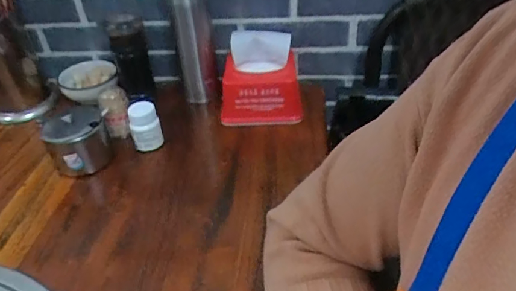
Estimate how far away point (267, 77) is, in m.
0.609
